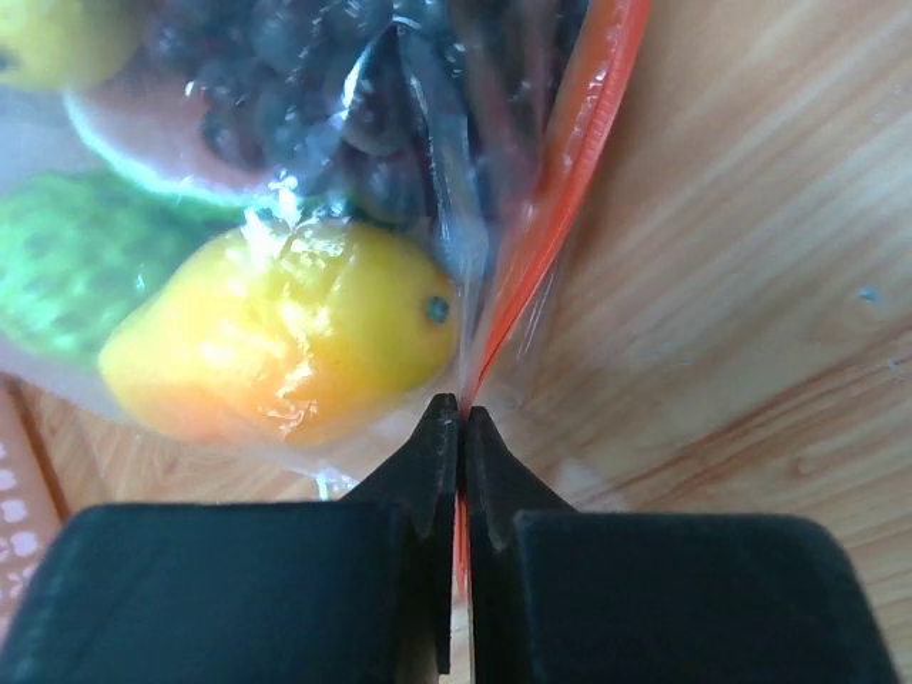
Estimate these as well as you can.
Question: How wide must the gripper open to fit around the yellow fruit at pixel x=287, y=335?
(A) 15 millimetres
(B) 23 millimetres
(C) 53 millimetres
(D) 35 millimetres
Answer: (C)

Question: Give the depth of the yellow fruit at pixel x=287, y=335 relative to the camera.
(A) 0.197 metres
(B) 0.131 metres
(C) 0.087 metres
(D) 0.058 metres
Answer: (B)

